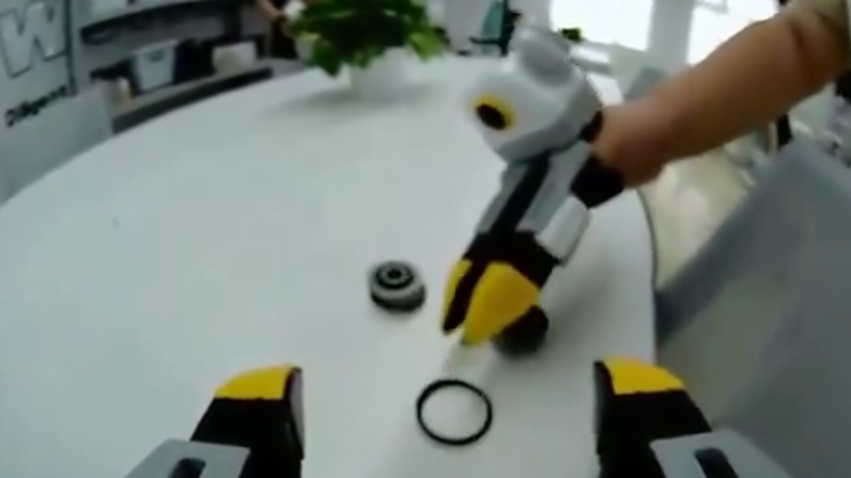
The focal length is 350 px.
What would you say the width of the dark round wheel near <398, 288> is? Roughly is fine.
about 4cm
I want the one farther from the camera, the potted plant near <365, 32> or the dark round wheel near <398, 288>.
the potted plant
